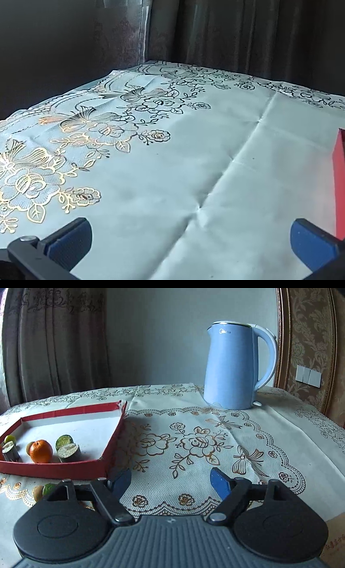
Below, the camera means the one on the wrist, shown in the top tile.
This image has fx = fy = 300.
What's the depth of the shallow red box located at (344, 183) in this frame?
Answer:
I'd say 20.4 centimetres.
depth of the surface at (45, 215)
Answer:
The surface at (45, 215) sits about 20.4 centimetres away.
In this picture, how far from the camera is the surface at (157, 8)?
Answer:
Close to 63.0 centimetres.
Distance of the surface at (113, 25) from the lens?
Answer:
Approximately 68.1 centimetres.
Which is at less depth: the surface at (165, 160) or the surface at (221, 93)?
Answer:
The closer one is the surface at (165, 160).
Give the 3D distance separating the surface at (342, 116) and the shallow red box located at (344, 183).
Answer:
Somewhere around 26.0 centimetres.
